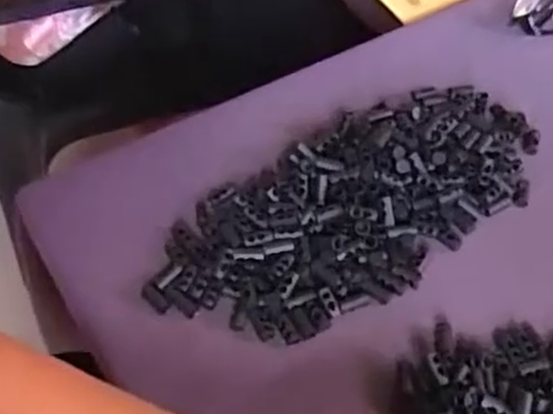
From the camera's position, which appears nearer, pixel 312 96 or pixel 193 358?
pixel 193 358

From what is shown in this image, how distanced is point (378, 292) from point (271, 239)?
0.072m

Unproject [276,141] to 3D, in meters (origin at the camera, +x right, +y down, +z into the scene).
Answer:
(0.001, -0.046, 0.496)

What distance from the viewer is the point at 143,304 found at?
41.7cm

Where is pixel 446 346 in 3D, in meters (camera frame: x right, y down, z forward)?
(0.095, 0.078, 0.386)

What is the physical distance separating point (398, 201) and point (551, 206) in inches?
4.16

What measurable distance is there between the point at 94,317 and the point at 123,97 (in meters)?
0.489

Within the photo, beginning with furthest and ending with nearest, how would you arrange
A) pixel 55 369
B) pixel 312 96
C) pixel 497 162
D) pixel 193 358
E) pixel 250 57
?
pixel 250 57, pixel 312 96, pixel 497 162, pixel 193 358, pixel 55 369

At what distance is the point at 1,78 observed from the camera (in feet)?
2.806

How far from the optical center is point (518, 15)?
56.9cm

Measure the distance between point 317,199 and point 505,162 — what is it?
0.435 feet

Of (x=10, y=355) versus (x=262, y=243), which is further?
(x=262, y=243)

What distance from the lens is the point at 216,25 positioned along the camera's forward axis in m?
0.799

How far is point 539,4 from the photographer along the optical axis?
1.879 ft

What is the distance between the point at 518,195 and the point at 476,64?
0.448 ft

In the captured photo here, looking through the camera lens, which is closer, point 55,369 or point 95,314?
point 55,369

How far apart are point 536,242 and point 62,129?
63.1 cm

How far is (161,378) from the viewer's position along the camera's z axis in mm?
394

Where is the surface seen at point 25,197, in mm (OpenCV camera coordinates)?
(-166, -7, 486)

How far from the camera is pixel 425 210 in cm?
44.0

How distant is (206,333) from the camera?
0.406m

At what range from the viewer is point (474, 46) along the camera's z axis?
1.820 ft

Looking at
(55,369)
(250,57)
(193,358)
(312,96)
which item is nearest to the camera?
(55,369)
